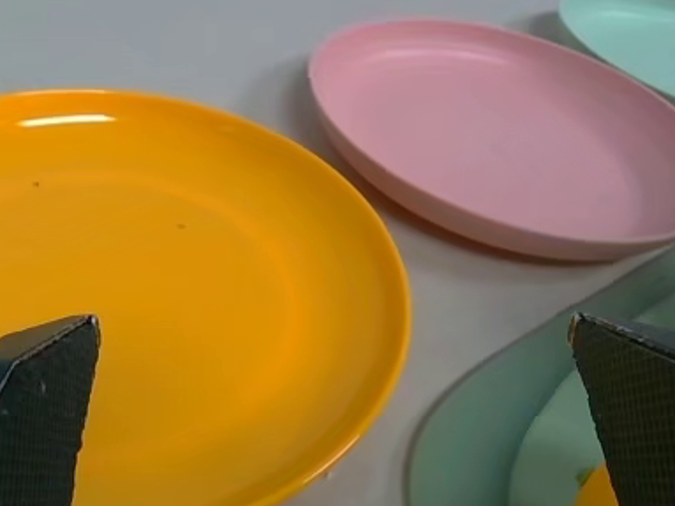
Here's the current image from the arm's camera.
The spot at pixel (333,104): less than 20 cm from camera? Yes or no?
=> No
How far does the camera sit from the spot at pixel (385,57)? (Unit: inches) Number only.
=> 15.2
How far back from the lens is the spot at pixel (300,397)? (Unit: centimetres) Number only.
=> 19.8
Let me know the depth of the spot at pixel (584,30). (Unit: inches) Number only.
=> 18.9
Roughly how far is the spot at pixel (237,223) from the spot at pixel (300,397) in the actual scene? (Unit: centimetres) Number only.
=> 8.1
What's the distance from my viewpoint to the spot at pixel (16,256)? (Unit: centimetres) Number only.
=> 21.9
